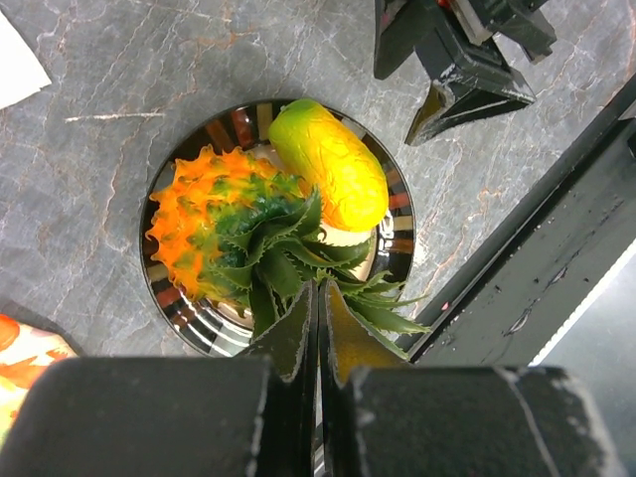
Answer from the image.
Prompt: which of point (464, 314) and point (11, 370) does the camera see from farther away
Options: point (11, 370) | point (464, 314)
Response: point (464, 314)

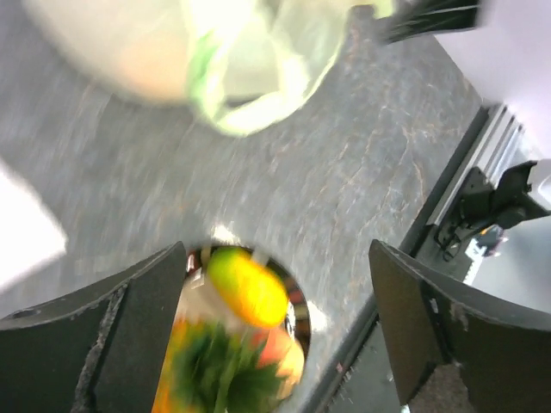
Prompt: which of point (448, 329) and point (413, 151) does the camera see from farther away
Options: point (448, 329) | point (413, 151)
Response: point (413, 151)

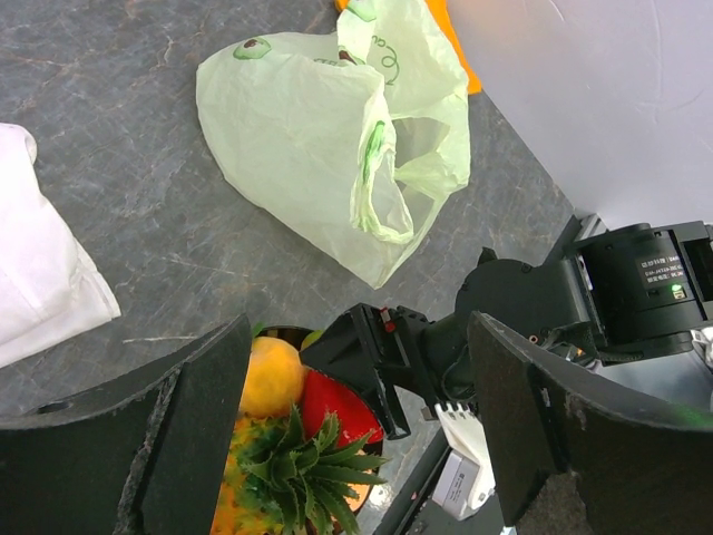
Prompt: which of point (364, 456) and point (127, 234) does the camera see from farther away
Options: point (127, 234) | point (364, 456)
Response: point (127, 234)

